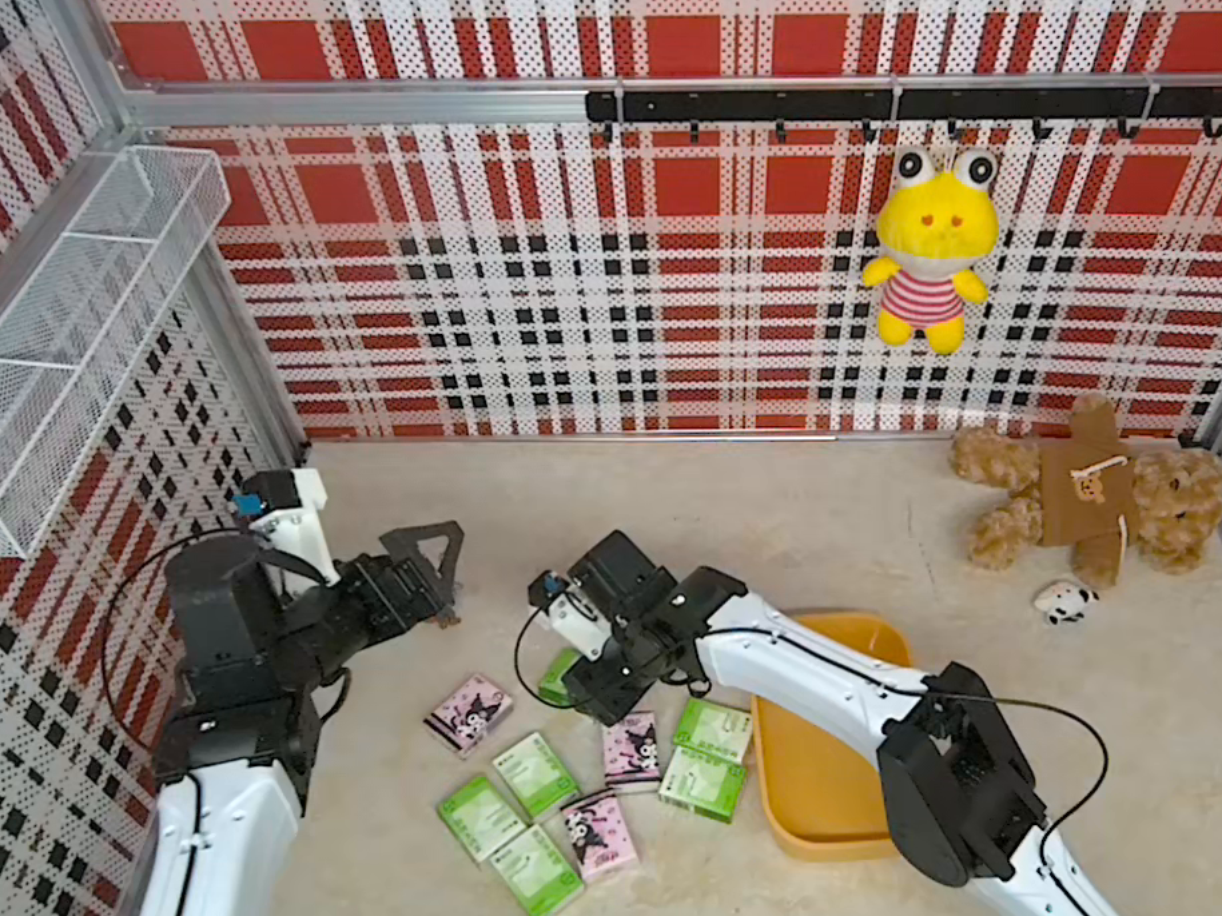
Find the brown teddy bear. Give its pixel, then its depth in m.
(1086, 490), 1.087 m
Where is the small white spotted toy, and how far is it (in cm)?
(1059, 602), 106.1 cm
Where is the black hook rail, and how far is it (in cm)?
(1123, 104), 89.9 cm
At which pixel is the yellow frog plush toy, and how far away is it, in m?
(936, 226), 0.936 m
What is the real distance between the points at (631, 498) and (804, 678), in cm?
55.5
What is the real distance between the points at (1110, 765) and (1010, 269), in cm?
66.6
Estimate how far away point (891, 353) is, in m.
1.211
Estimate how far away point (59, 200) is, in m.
0.833
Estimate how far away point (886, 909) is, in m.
0.875
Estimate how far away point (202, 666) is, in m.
0.597
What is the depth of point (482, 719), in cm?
96.8
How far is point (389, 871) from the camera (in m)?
0.902
